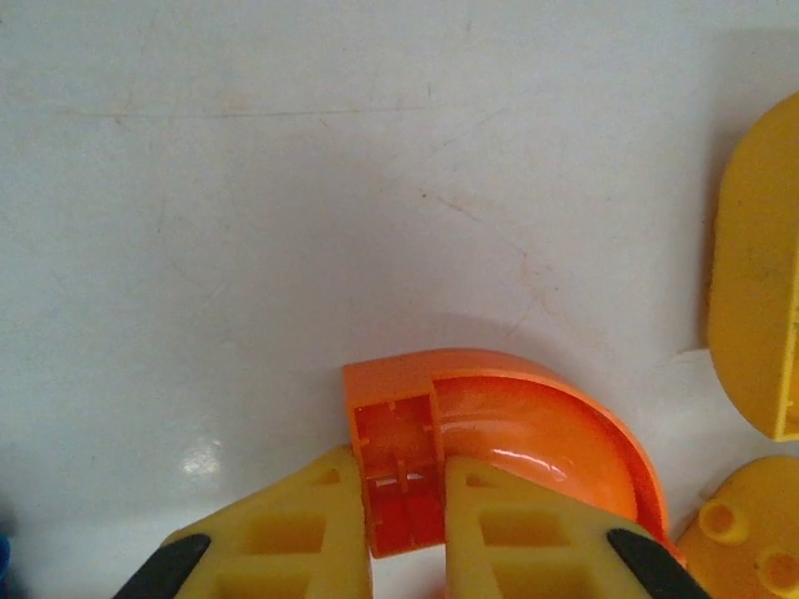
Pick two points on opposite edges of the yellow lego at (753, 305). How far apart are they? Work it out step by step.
Physical size ≈ 5.7 cm
Edges: (753, 126), (753, 424)
Apparent size = 424 - 126 = 298 px
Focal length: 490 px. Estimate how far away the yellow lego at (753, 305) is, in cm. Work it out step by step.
Distance from the camera = focal length × physical size / apparent size = 490 × 5.7 / 298 = 9.4 cm
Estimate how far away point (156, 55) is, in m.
0.082
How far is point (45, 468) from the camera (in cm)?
9.3
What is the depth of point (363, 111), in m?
0.089
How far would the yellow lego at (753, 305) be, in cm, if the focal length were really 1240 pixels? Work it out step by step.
Distance from the camera = focal length × physical size / apparent size = 1240 × 5.7 / 298 = 23.7 cm
